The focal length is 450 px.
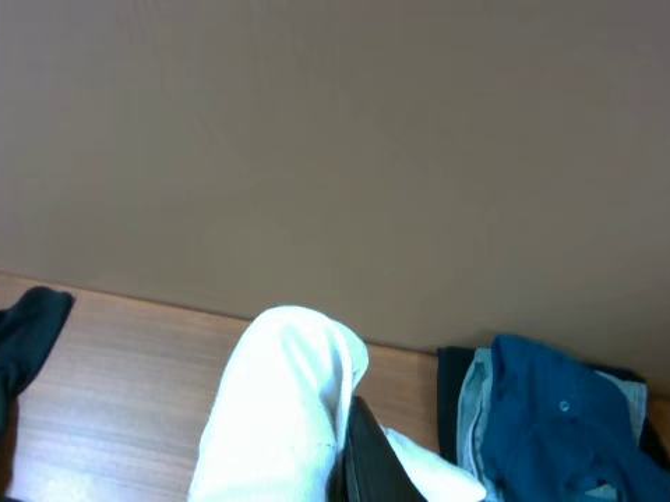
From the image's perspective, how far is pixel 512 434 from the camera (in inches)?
20.15

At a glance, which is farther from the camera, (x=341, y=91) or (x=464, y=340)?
(x=464, y=340)

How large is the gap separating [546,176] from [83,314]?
2.446 feet

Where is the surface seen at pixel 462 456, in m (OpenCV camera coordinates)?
(0.154, 0.248, 0.543)

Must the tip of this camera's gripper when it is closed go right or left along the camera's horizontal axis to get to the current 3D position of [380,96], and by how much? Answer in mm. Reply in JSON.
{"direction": "right", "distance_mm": 40}

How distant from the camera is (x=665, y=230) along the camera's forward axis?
16.97 inches

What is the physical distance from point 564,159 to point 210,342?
0.570 m

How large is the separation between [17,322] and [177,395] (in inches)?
12.55

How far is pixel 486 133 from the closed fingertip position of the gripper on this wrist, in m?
0.360

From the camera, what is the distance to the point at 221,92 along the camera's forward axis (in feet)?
1.418

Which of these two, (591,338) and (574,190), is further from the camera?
(591,338)

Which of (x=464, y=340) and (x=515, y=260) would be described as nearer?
(x=515, y=260)

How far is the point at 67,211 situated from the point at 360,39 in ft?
1.649

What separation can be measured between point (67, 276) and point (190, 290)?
0.806 ft

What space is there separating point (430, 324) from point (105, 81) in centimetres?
49.7

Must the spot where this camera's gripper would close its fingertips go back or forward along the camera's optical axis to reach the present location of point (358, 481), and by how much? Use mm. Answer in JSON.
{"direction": "back", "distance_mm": 36}

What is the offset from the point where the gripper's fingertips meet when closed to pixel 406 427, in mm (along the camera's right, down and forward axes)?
(100, 210, 530)

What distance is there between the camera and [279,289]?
26.27 inches

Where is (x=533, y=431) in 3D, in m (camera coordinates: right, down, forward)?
(0.227, 0.207, 0.514)

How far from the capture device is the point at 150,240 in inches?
25.65

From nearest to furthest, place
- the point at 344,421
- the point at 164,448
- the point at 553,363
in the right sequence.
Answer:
the point at 344,421 → the point at 553,363 → the point at 164,448

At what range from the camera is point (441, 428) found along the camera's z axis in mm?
604

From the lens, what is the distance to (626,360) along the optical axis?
1.970 ft

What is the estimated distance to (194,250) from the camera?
64.3cm

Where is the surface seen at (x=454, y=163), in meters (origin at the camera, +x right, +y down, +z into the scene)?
(0.114, -0.083, 0.431)

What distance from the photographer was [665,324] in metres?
0.532

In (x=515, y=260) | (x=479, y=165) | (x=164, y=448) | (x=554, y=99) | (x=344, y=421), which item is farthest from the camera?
(x=164, y=448)
